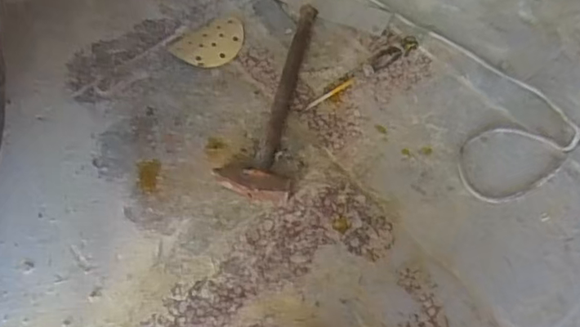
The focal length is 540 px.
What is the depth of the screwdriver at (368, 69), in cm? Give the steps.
Edges: (304, 107), (418, 45)
True size parallel to the image plane: about 22.9 cm
Apparent size = sqrt((418 - 304)^2 + (107 - 45)^2) = 130 px
Depth = focal length * true size / apparent size = 540 * 22.9 / 130 = 95.1 cm
